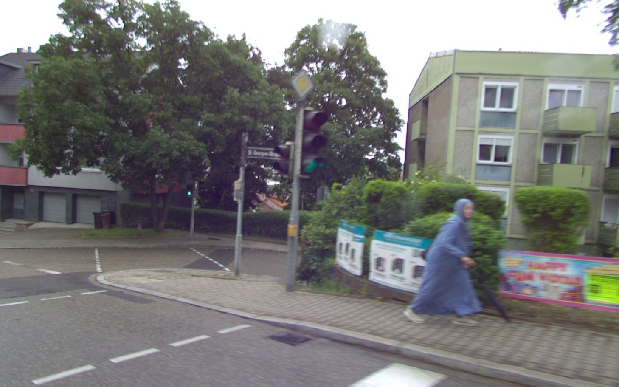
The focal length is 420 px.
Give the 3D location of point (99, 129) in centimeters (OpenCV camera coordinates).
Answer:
(-895, -263, 1734)

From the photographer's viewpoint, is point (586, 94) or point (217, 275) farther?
point (586, 94)

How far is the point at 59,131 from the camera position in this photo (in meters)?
17.0

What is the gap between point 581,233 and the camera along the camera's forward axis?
22.3ft

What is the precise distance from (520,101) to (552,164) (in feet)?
11.8

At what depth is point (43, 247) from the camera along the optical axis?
63.9 feet

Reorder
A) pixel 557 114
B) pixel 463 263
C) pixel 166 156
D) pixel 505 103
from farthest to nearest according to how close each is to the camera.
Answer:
pixel 505 103 → pixel 557 114 → pixel 166 156 → pixel 463 263

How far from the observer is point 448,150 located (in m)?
23.7

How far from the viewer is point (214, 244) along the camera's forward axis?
2114 cm

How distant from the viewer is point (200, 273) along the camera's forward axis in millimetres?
13441

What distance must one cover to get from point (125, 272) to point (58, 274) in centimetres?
175

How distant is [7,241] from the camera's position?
2206 centimetres

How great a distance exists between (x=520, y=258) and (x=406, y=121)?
30198 mm

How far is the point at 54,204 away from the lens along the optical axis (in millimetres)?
26564

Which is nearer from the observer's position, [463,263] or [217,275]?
[463,263]

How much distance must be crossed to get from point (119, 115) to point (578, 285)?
2158 centimetres

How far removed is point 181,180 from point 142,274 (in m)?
8.12

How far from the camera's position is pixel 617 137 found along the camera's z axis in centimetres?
2297

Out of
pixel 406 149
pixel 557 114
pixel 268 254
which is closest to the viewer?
pixel 268 254

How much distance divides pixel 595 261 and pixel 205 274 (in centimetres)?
1070

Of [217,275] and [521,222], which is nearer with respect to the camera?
[521,222]

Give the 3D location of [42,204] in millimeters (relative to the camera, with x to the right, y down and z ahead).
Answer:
(-17737, 722, 26625)

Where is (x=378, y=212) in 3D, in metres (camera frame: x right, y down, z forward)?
(1.41, 0.38, 8.97)
